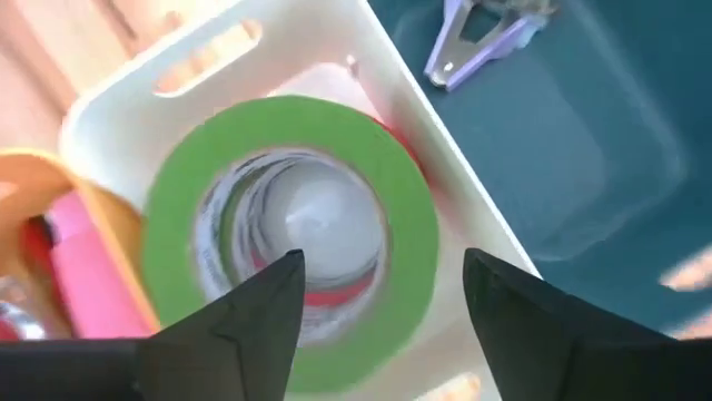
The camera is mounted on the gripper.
### How far does the camera sit from the teal bin near [579, 145]?
a) 207 mm b) 566 mm c) 342 mm d) 125 mm
a) 207 mm

### What's the z-distance of the green tape roll near [292, 241] from the camera?
a) 324 mm b) 210 mm
b) 210 mm

### The surface at [302, 282] or the pale purple staple remover near [483, 32]: which one is farther away from the camera?
a) the pale purple staple remover near [483, 32] b) the surface at [302, 282]
a) the pale purple staple remover near [483, 32]

### Depth reading at the surface at [312, 192]?
a) 348 mm b) 202 mm
b) 202 mm

### Find the distance between the green tape roll near [292, 241] and the pale purple staple remover near [483, 32].
a) 793 mm b) 466 mm c) 274 mm d) 161 mm
d) 161 mm

### Looking at this photo, what's the depth of the surface at [352, 367]?
a) 136 mm b) 212 mm c) 516 mm d) 331 mm
a) 136 mm

### Camera distance of the surface at [669, 310]?
a) 82 mm b) 140 mm
b) 140 mm

